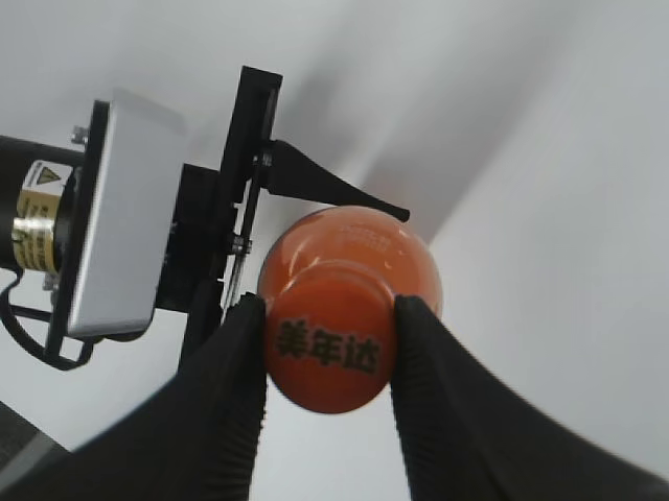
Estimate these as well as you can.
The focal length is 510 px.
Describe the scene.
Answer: A wrist-mounted view looks down on a plain, pale grey surface. An orange item, apparently a bottle seen from its capped end, is between the gripper's dark fingers. At the left are a black cylindrical part with a yellow warning label, a light grey block and a black cable.
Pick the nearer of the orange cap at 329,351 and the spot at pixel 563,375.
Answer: Looks like the orange cap at 329,351.
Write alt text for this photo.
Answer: A black robotic gripper over a pale surface, with an orange, round-topped object bearing dark Chinese characters between its fingers.
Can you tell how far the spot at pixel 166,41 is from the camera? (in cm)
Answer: That's 36.2 cm.
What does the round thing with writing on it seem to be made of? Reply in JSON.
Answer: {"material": "plastic"}
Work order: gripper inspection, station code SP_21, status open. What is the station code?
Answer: SP_21
